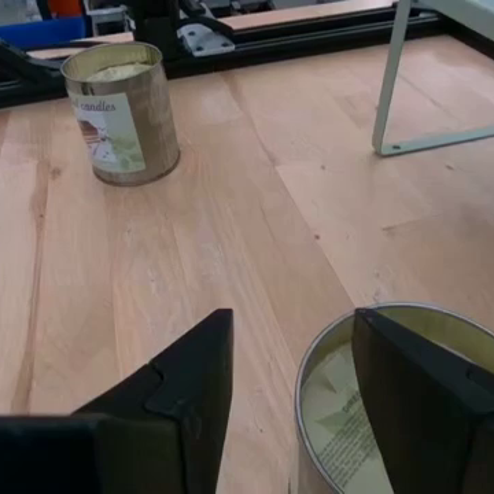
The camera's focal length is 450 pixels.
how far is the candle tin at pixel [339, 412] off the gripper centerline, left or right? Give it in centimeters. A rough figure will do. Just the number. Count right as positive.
2
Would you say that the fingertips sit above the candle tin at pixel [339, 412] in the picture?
yes
